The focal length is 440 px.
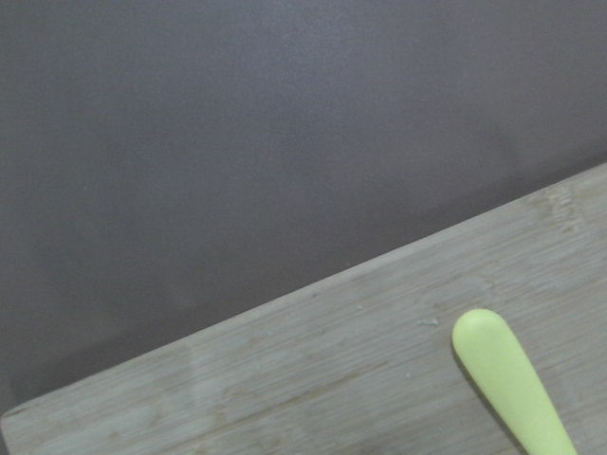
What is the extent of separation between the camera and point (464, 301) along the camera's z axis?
6.77 inches

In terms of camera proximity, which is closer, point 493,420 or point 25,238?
point 493,420

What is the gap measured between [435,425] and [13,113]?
0.234m

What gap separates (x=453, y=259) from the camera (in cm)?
17.4

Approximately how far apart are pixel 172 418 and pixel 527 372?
13.8cm

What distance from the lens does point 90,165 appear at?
20.5 centimetres

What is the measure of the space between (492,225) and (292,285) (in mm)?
87

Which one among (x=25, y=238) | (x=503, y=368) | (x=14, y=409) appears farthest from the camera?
(x=25, y=238)

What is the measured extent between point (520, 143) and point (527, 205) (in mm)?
35

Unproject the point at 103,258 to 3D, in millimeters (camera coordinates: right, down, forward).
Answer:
(-92, 15, 201)

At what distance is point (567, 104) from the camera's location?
7.64 inches

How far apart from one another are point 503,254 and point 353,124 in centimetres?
8.4

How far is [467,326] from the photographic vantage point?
0.166 meters

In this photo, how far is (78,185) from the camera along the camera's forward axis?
8.05 inches

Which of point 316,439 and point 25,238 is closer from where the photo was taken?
point 316,439

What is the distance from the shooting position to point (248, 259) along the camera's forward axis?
0.197m

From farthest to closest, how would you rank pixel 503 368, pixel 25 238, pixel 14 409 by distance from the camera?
pixel 25 238, pixel 14 409, pixel 503 368

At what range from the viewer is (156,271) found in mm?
199

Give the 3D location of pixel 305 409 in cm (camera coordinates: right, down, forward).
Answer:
(0.0, 7.2, 17.2)

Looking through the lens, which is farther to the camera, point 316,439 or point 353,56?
point 353,56

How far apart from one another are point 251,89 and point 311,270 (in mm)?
88

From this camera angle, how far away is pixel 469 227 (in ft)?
0.573

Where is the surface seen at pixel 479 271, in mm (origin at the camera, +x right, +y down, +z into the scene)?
(69, 18, 173)
